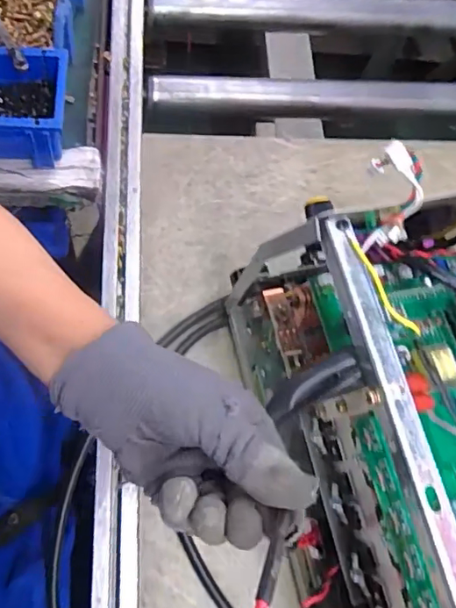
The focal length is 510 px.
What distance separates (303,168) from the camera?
61.2 centimetres

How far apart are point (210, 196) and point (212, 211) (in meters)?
0.020

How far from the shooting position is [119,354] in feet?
0.845

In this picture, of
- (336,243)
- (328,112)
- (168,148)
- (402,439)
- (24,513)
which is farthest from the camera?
(328,112)

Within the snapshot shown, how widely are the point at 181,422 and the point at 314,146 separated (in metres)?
0.469

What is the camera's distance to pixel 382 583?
1.199 feet

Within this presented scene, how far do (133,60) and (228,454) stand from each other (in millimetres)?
559

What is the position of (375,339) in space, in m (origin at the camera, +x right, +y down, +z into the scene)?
(0.079, 0.019, 0.302)

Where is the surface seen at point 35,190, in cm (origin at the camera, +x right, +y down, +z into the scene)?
(-20.9, -12.2, 52.3)

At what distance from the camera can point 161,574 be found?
452 mm

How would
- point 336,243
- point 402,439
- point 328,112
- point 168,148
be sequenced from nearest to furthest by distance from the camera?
point 402,439, point 336,243, point 168,148, point 328,112

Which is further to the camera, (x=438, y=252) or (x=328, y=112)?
(x=328, y=112)

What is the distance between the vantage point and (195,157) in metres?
0.596

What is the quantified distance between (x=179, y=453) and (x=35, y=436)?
0.941 feet

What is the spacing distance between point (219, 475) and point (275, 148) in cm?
44.2

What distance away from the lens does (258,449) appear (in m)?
0.249

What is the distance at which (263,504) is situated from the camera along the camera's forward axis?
0.806 feet

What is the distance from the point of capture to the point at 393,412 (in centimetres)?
29.6

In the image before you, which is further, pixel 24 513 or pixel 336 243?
pixel 24 513

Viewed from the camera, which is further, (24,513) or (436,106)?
(436,106)

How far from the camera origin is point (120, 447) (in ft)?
0.875

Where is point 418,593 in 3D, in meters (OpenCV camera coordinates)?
(0.101, 0.158, 0.308)
